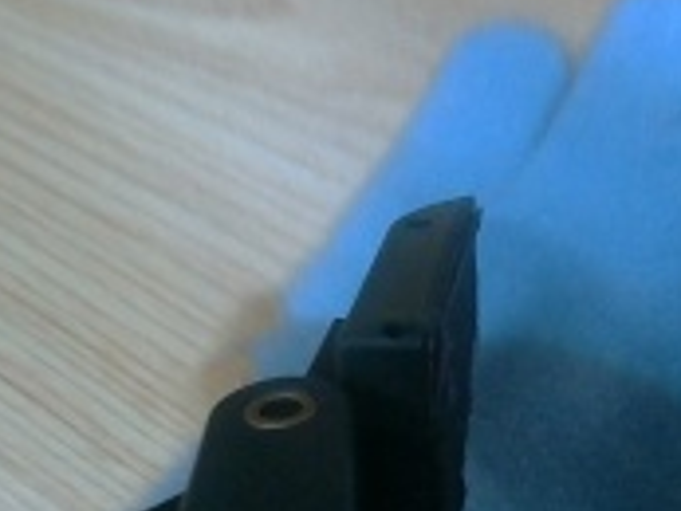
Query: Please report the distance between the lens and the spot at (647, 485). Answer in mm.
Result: Somewhere near 91 mm.
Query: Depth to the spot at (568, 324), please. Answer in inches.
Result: That's 3.9 in.
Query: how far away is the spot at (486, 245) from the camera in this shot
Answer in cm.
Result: That's 10.8 cm.
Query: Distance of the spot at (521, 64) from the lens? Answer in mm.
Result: Roughly 134 mm.
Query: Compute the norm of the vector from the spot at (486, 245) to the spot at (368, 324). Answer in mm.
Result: Approximately 38 mm.
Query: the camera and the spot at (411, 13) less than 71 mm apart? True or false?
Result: false
